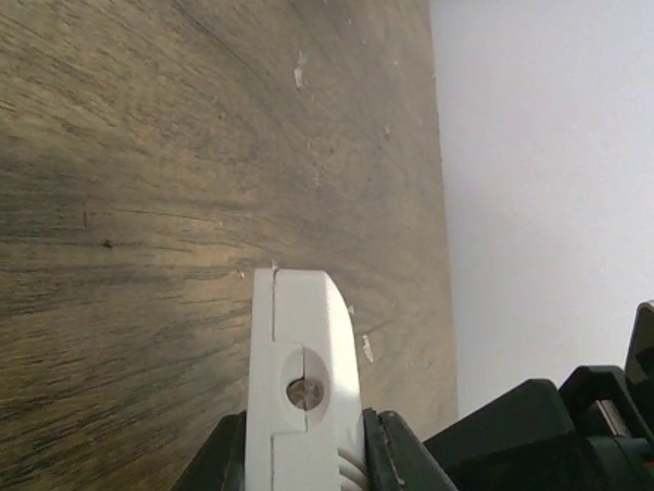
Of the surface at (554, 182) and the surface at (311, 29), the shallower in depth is the surface at (311, 29).
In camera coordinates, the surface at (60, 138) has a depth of 10.5 cm.
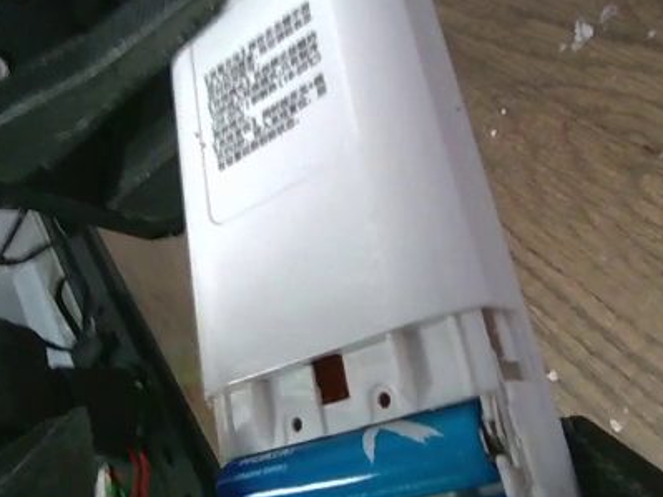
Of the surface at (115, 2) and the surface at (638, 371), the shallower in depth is the surface at (115, 2).
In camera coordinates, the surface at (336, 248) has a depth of 9.4 cm.
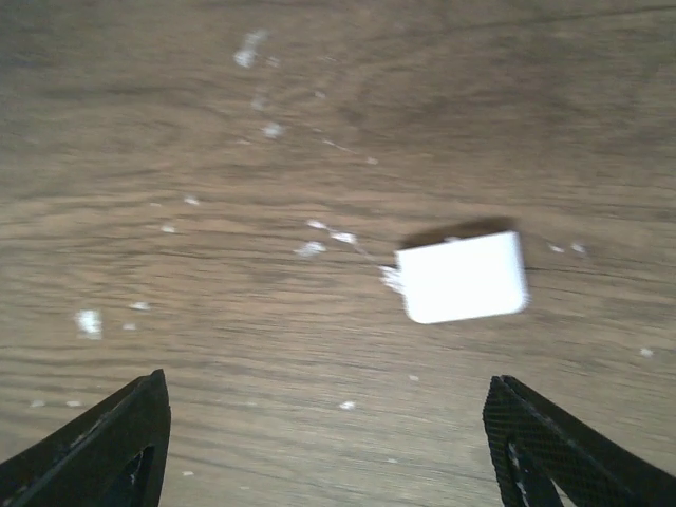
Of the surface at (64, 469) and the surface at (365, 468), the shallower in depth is the surface at (64, 469).
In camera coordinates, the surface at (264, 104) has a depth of 22.2 cm.
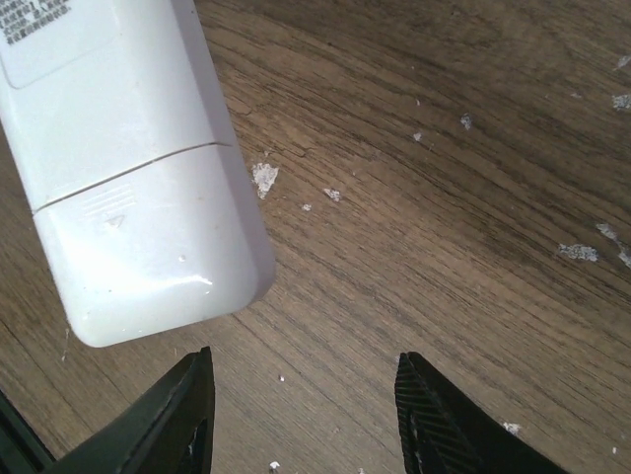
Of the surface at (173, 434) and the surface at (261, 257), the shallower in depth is the surface at (173, 434).
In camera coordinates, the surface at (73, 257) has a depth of 9.0 cm.
